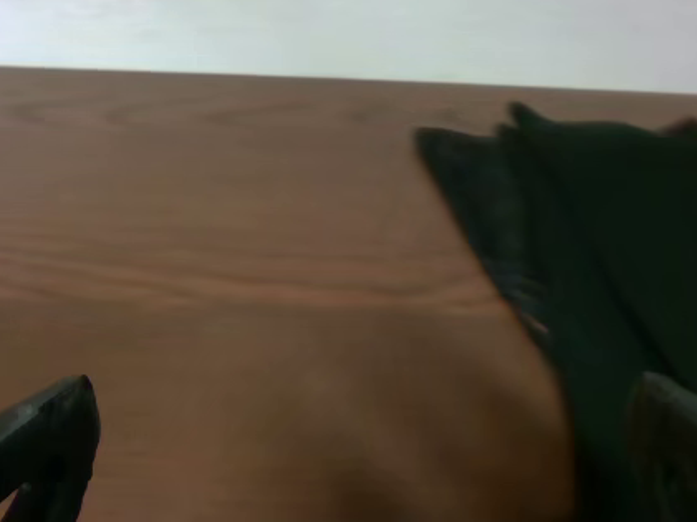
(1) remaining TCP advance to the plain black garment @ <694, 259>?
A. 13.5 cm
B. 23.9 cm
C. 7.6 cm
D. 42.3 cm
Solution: B
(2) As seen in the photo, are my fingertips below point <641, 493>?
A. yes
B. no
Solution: B
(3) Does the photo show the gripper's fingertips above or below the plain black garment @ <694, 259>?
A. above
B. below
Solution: B
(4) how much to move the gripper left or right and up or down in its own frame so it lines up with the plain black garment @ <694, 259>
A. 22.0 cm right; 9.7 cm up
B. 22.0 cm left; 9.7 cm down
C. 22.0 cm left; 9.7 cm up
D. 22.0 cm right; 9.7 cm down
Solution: D
